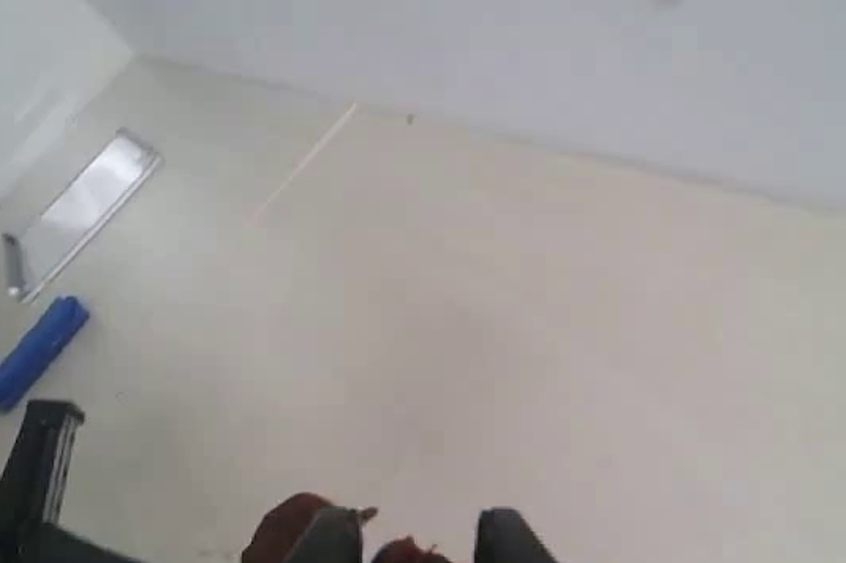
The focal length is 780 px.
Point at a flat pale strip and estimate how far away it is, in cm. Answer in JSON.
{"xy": [79, 214], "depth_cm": 122.6}
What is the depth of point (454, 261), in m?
0.539
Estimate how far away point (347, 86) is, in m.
0.785
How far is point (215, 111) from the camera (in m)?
1.131
